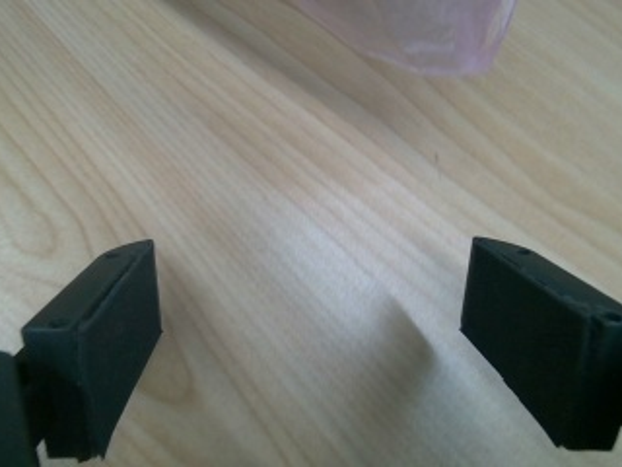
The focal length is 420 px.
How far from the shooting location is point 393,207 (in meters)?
0.12

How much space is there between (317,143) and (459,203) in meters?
0.05

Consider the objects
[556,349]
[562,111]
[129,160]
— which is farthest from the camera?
[562,111]

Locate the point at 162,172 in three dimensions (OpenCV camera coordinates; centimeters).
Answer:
(-4.1, -1.7, 11.4)

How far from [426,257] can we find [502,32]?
11.0cm

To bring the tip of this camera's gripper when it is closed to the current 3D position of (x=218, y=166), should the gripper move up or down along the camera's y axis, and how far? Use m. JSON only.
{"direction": "up", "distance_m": 0.026}

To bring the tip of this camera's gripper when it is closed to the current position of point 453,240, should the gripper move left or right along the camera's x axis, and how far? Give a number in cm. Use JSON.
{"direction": "right", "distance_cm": 4.1}

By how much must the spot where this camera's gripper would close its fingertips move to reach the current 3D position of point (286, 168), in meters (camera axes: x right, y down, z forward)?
(-0.007, -0.025, 0.010)

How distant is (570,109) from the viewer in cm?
16.2

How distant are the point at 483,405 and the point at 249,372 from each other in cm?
5.9

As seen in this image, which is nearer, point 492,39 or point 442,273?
point 442,273

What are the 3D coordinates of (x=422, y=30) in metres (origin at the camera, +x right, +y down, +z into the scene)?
(0.042, -0.077, 0.163)

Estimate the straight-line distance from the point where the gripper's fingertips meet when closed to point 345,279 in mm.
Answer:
11

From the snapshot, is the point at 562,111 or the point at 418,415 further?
the point at 562,111

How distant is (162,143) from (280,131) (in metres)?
0.04

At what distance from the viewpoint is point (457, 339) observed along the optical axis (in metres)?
0.12

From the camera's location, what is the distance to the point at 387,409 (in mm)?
104

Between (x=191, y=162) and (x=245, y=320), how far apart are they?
0.05 m

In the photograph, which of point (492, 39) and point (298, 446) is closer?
point (298, 446)

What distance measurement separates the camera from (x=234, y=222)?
0.368 feet

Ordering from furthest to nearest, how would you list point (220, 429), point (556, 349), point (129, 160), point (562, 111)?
point (562, 111) > point (129, 160) > point (220, 429) > point (556, 349)

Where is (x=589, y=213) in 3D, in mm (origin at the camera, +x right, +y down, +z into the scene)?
(87, -6, 139)

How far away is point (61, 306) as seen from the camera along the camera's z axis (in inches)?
2.47

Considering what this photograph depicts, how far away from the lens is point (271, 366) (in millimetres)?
100

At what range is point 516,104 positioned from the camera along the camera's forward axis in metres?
0.16

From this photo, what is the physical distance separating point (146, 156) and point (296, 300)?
0.06 meters

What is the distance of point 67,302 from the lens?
0.06 metres
